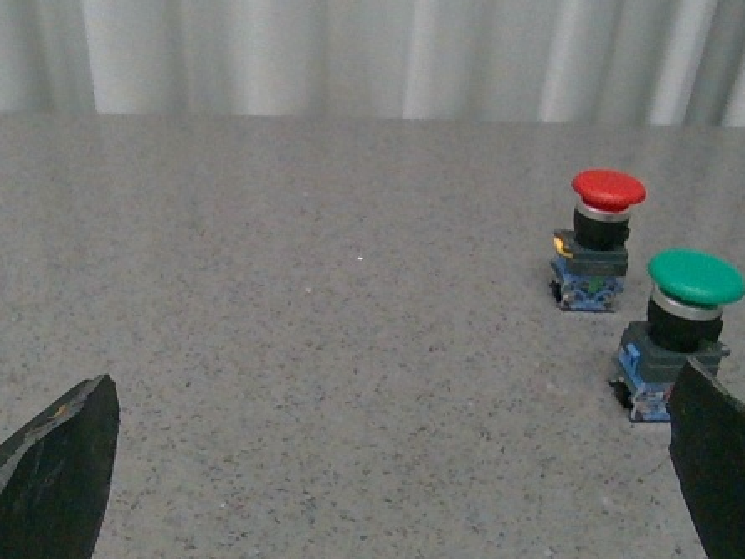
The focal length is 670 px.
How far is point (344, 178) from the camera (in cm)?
55.7
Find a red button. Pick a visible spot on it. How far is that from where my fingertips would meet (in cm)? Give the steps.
Where the fingertips would meet: at (379, 391), depth ≈ 10.2 cm
Red button: at (606, 189), depth ≈ 35.4 cm
Forward = object depth − fingertip depth = 35.4 − 10.2 = 25.2 cm
Right of the fingertips ≈ 14.3 cm
Down from the fingertips ≈ -5.4 cm
Straight-line distance = √(forward² + right² + down²) = √(25.2² + 14.3² + (-5.4)²) = 29.5 cm
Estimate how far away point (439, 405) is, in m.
0.315
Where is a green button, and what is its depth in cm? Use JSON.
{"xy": [692, 275], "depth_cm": 28.5}
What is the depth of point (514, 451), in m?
0.290
